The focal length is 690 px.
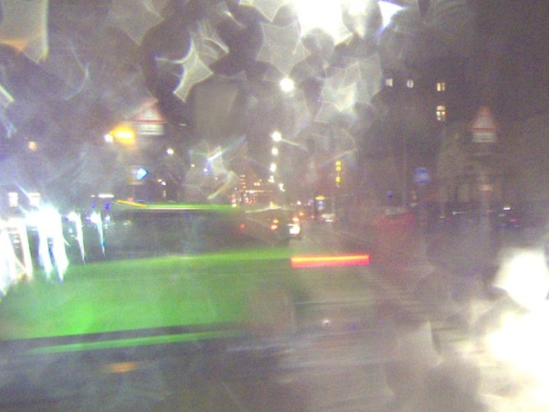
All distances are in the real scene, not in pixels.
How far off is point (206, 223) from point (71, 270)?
1.33 meters

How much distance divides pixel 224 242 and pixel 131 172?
15495mm

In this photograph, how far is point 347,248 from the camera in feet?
21.4

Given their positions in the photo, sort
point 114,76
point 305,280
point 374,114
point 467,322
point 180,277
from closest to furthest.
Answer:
point 180,277 < point 305,280 < point 467,322 < point 114,76 < point 374,114

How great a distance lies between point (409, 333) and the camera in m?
24.4

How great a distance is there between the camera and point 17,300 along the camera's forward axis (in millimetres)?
5386

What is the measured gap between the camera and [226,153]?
2443 inches

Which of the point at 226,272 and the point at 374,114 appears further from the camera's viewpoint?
the point at 374,114

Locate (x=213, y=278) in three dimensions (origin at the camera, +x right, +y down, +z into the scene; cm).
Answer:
(-51, 60, 598)

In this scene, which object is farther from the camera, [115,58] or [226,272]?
[115,58]

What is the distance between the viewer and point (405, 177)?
81.0ft

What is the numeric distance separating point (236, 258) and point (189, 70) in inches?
624

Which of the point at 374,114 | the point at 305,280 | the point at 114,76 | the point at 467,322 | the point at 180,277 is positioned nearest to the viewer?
the point at 180,277

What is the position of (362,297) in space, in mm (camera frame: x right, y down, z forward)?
(838, 830, 6507)

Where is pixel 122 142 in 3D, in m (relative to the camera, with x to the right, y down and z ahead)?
(-4.48, -1.82, 21.07)

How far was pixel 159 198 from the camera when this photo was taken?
6.44 m

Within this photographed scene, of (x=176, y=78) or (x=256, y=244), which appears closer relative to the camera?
(x=256, y=244)

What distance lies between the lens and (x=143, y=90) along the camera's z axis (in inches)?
823

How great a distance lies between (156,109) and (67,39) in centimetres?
316

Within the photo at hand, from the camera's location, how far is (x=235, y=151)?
61993 mm

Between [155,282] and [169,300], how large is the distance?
19 cm

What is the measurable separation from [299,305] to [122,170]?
1554 centimetres

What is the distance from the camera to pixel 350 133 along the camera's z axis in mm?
66243
